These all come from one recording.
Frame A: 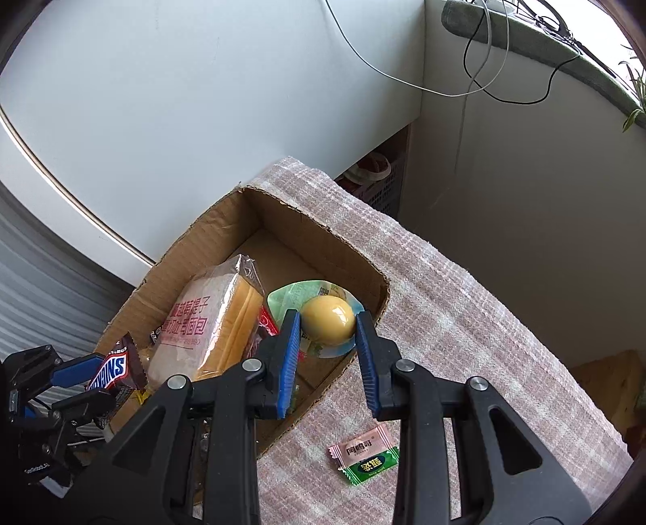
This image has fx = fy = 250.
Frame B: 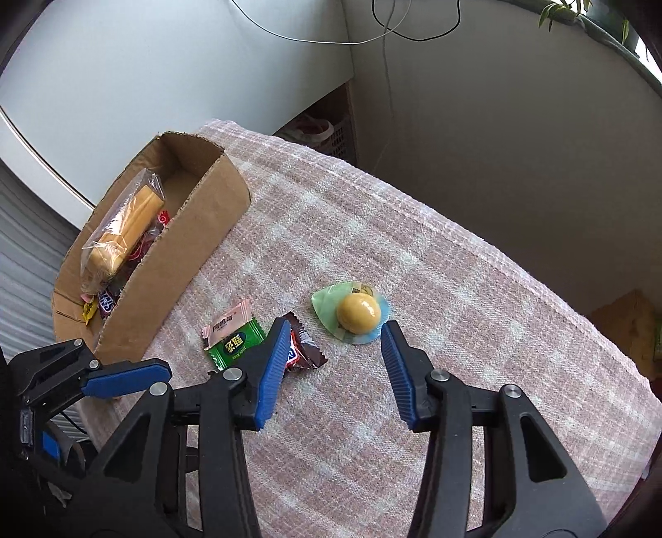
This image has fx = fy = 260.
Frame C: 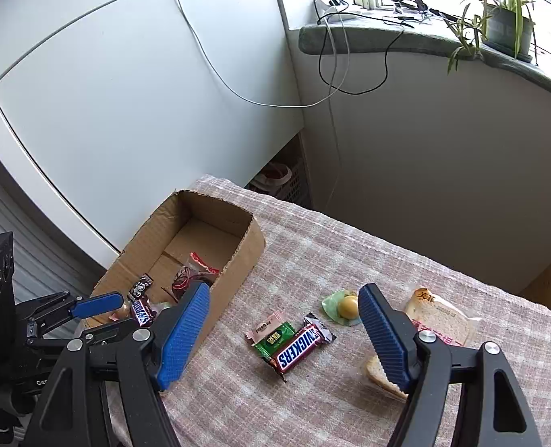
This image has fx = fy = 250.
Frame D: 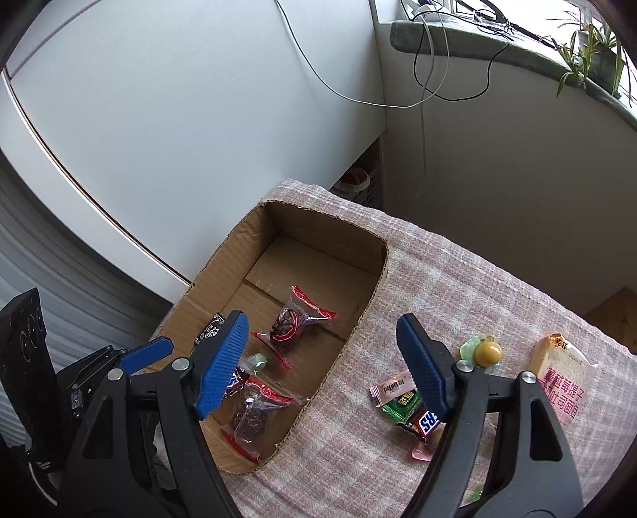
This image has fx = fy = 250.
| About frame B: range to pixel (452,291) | 16 cm. |
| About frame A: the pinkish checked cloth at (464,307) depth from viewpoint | 19 cm. |
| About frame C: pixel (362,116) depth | 57 cm. |
